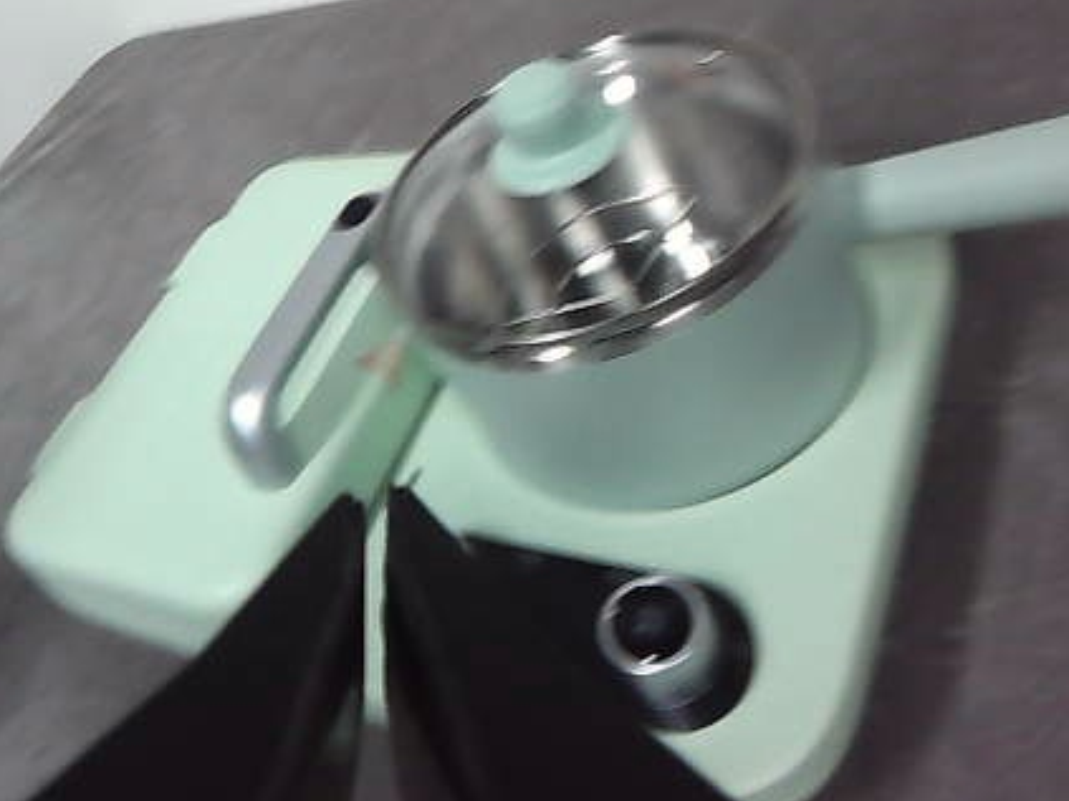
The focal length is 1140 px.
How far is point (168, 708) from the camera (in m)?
0.08
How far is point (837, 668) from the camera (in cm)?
32.9
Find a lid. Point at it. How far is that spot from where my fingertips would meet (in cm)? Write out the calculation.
Where the fingertips would meet: at (378, 530), depth ≈ 12.3 cm
Lid: at (610, 190), depth ≈ 38.8 cm
Ahead = object depth - fingertip depth = 38.8 - 12.3 = 26.5 cm
Right of the fingertips ≈ 8.1 cm
Down from the fingertips ≈ -5.2 cm
Distance = √(ahead² + right² + down²) = √(26.5² + 8.1² + (-5.2)²) = 28.2 cm
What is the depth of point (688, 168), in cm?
40.0
